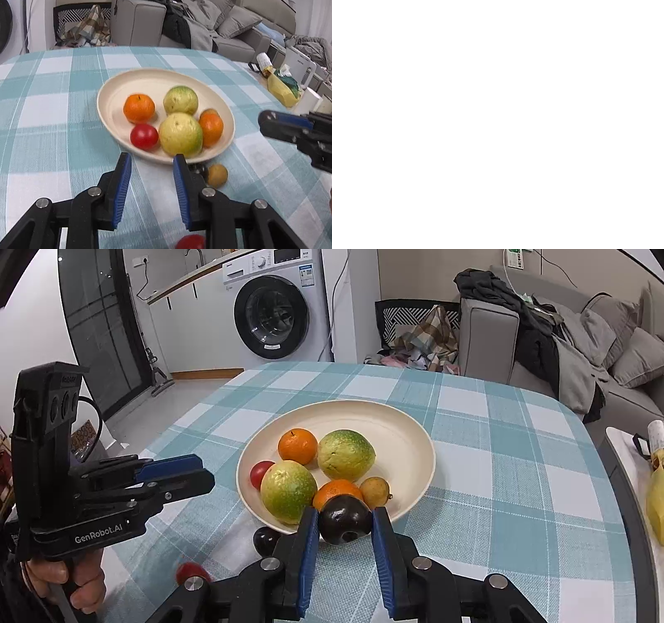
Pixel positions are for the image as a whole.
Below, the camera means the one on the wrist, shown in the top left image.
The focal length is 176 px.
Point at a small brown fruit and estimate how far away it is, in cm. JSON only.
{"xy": [218, 176], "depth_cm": 19.7}
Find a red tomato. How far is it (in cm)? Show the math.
Position in the image: (144, 136)
Opposite edges: (130, 138), (158, 136)
Size in pixels = √((158 − 130)² + (138 − 136)²) = 28 px
Real size ≈ 3.6 cm
Distance from the camera = focal length × real size / size in pixels = 176 × 3.6 / 28 = 22.6 cm
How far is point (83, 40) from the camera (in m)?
1.550
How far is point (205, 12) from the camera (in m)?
1.508
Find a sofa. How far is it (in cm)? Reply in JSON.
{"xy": [138, 24], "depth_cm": 99.2}
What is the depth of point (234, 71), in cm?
54.3
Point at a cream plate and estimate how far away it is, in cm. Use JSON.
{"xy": [129, 82], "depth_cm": 33.6}
